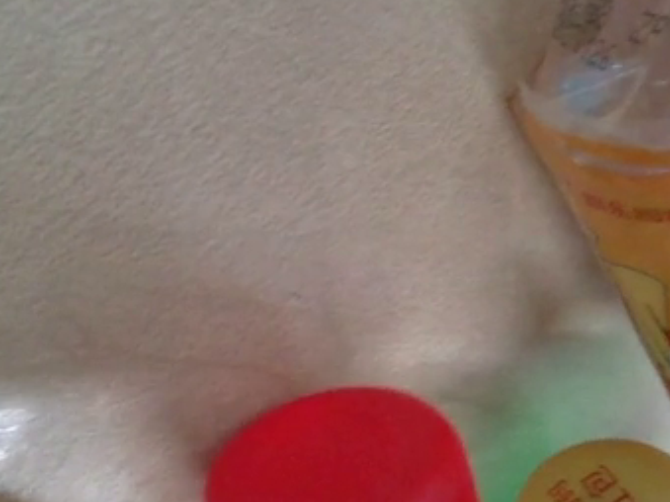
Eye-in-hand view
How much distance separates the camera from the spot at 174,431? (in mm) It's about 92 mm away.
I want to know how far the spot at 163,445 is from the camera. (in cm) 9.2 cm, roughly.
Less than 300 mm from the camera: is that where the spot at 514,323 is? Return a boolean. true
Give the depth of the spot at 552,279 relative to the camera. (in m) Approximately 0.139 m.
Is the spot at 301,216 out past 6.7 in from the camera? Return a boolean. false
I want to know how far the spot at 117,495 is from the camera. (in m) Estimated at 0.090 m.
